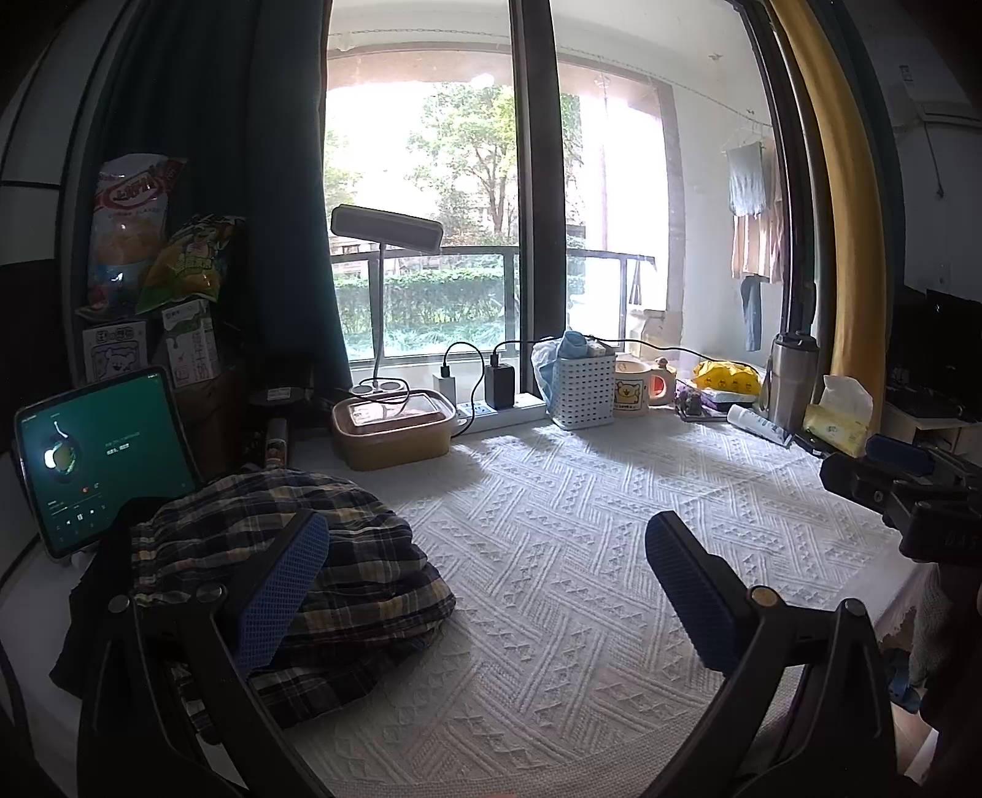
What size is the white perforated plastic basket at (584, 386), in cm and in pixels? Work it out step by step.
Physical size ≈ 10.9 cm
Edge pixels: (582, 428), (585, 358)
Size in the image = √((585 - 582)² + (428 - 358)²) = 70 px
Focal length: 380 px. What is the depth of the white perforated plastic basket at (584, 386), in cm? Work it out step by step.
Depth = focal length × physical size / size in the image = 380 × 10.9 / 70 = 59.2 cm
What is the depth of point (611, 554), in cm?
30.9
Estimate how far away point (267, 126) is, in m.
0.34
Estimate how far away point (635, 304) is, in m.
2.17
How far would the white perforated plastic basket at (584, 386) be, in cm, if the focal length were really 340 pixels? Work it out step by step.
Depth = focal length × physical size / size in the image = 340 × 10.9 / 70 = 52.9 cm
